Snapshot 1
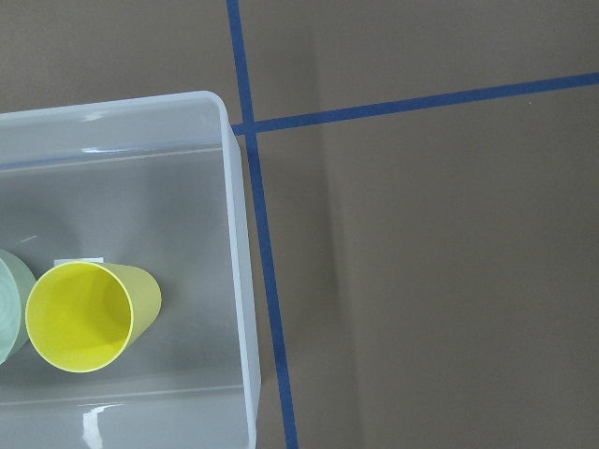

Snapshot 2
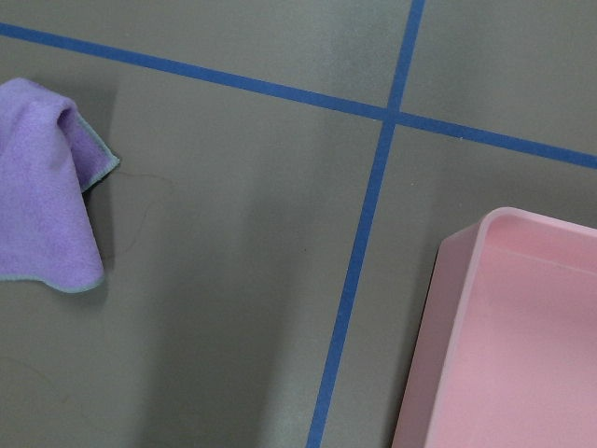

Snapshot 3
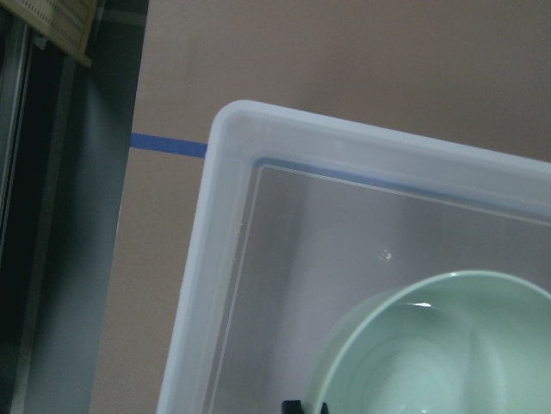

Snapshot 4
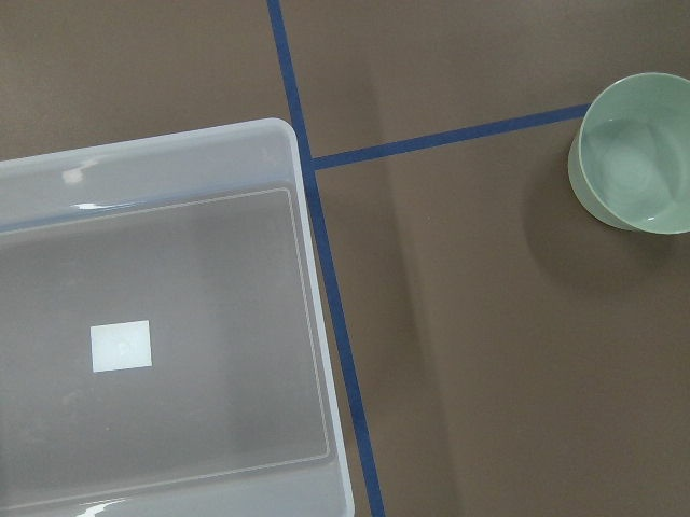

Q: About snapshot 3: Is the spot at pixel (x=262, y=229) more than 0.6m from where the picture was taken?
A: no
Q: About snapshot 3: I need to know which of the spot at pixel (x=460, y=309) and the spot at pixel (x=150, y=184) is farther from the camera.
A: That would be the spot at pixel (x=150, y=184).
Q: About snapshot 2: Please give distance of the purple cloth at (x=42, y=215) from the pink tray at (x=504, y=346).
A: Close to 0.334m.
